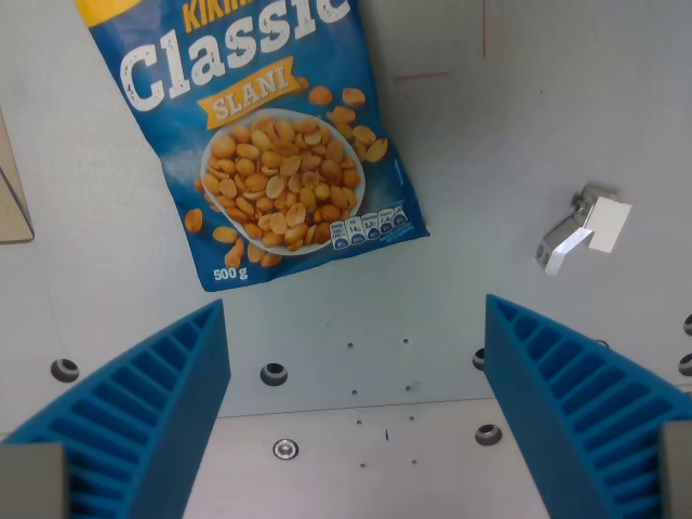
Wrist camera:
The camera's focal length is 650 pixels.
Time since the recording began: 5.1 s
(1) distance camera the point at 433,324
Use cm. Number only.
Solution: 43.2
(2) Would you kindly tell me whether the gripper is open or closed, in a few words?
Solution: It is open.
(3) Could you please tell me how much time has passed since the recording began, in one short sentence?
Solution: 5.1 seconds have passed since the recording began.
(4) Does point 213,194 lie beyond 15 centimeters of the camera? Return a boolean.
Solution: True
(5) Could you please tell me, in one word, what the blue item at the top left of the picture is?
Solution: Bag
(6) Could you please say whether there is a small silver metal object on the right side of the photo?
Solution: Yes, there is.
